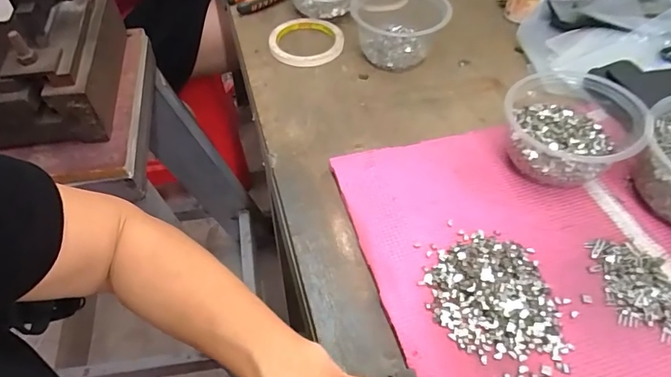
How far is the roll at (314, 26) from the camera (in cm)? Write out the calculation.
Edge pixels: (268, 42), (344, 42)
Real span ≈ 10.2 cm
Apparent span = 344 − 268 = 76 px
Focal length ≈ 450 px
Distance from the camera = focal length × real span ÷ apparent span = 450 × 10.2 ÷ 76 = 60.4 cm
